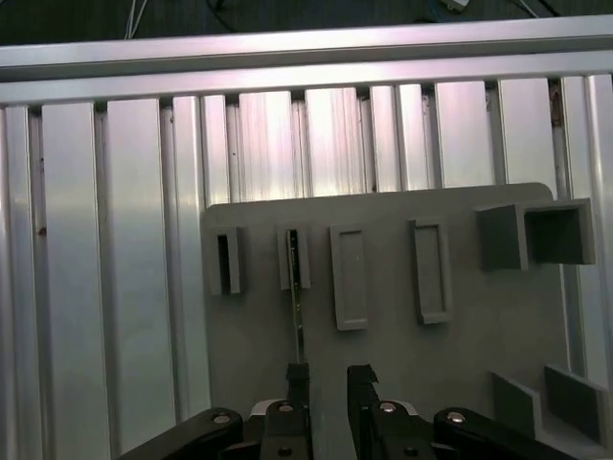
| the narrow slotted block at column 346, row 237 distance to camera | 21 cm. |
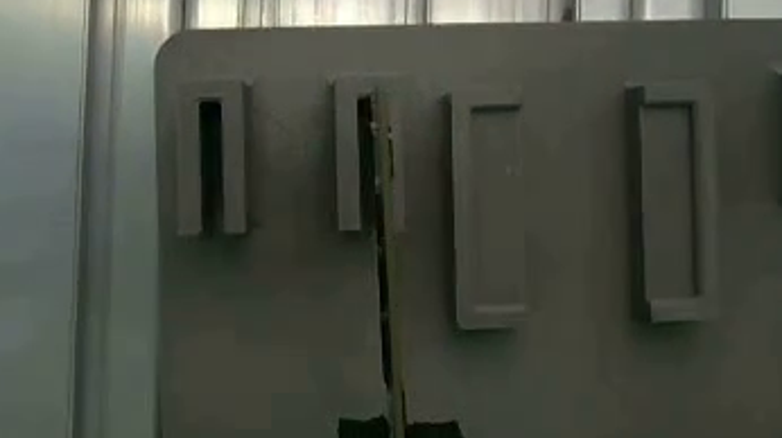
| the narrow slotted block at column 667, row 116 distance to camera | 22 cm. |
